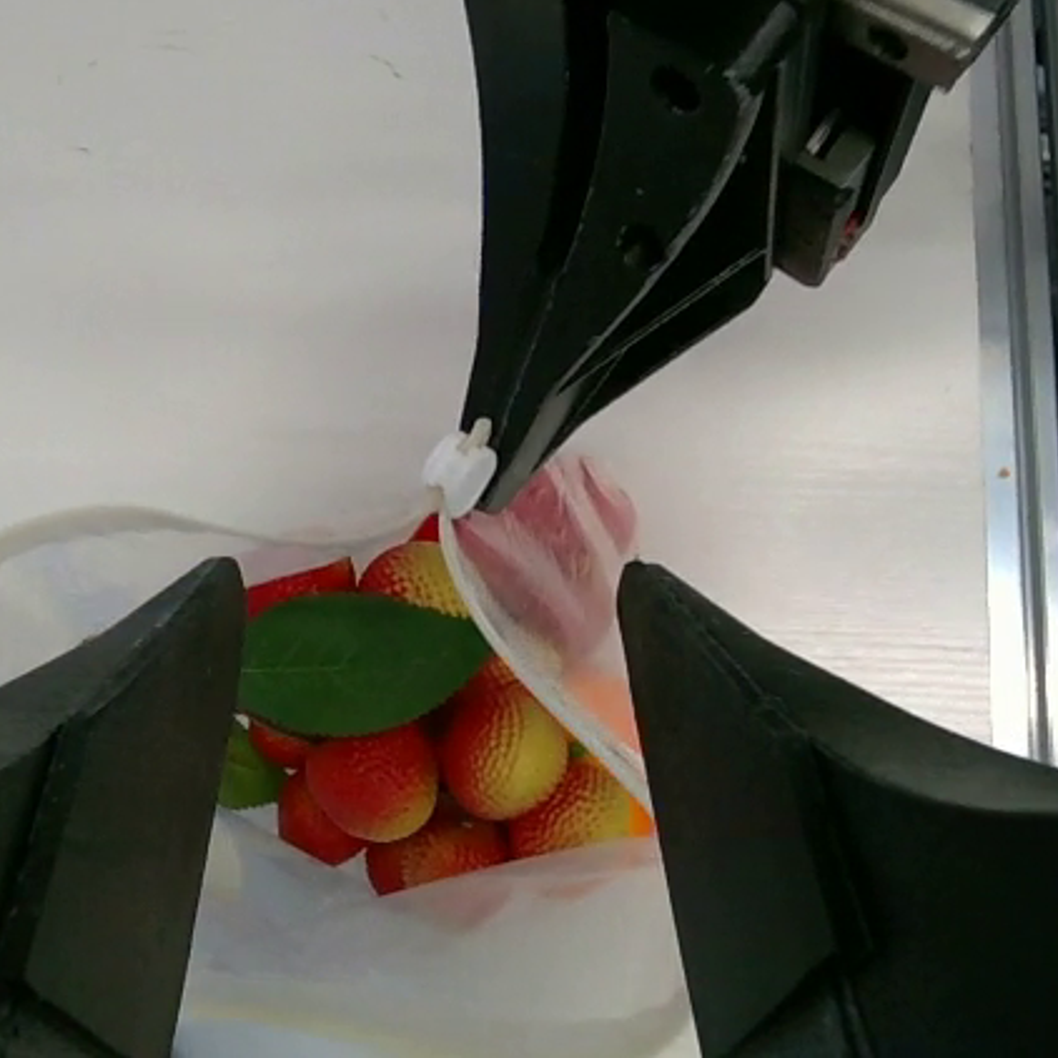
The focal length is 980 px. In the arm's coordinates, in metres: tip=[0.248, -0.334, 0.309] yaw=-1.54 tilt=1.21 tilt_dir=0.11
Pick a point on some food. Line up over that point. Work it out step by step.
Food: at (502, 750)
Spot straight below the gripper: (502, 650)
Offset right in the image ≈ -0.012 m
Offset up in the image ≈ -0.016 m
Image right, in the arm's axes = (cos(yaw), sin(yaw)) = (cos(-1.54), sin(-1.54)) = (0.031, -1.000)
Image up, in the arm's axes = (-sin(yaw), cos(yaw)) = (1.000, 0.031)
Move = offset right × image right + offset up × image up = -0.012 × (0.031, -1.000) + (-0.016) × (1.000, 0.031) = (-0.016, 0.012) m
Goal = tip + move = (0.248, -0.334) + (-0.016, 0.012) = (0.232, -0.322) m
Length of the move = √((-0.016)² + 0.012²) = 0.02000 m
Lined up before the move (within 0.02 m)? 0.02000 ≥ 0.02, so no
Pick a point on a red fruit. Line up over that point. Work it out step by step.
Red fruit: at (374, 783)
Spot straight below the gripper: (502, 650)
Offset right in the image ≈ -0.048 m
Offset up in the image ≈ -0.025 m
Image right, in the arm's axes = (cos(yaw), sin(yaw)) = (cos(-1.54), sin(-1.54)) = (0.031, -1.000)
Image up, in the arm's axes = (-sin(yaw), cos(yaw)) = (1.000, 0.031)
Move = offset right × image right + offset up × image up = -0.048 × (0.031, -1.000) + (-0.025) × (1.000, 0.031) = (-0.026, 0.047) m
Goal = tip + move = (0.248, -0.334) + (-0.026, 0.047) = (0.222, -0.287) m
Length of the move = √((-0.026)² + 0.047²) = 0.054 m
Lined up before the move (within 0.02 m)? 0.054 ≥ 0.02, so no
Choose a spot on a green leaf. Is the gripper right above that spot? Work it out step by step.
Green leaf: at (334, 663)
Spot straight below the gripper: (502, 650)
Offset right in the image ≈ -0.053 m
Offset up in the image ≈ 0.006 m
Image right, in the arm's axes = (cos(yaw), sin(yaw)) = (cos(-1.54), sin(-1.54)) = (0.031, -1.000)
Image up, in the arm's axes = (-sin(yaw), cos(yaw)) = (1.000, 0.031)
Move = offset right × image right + offset up × image up = -0.053 × (0.031, -1.000) + 0.006 × (1.000, 0.031) = (0.004, 0.053) m
Goal = tip + move = (0.248, -0.334) + (0.004, 0.053) = (0.252, -0.281) m
Length of the move = √(0.004² + 0.053²) = 0.053 m
Lined up (within 0.02 m)? 0.053 ≥ 0.02, so no
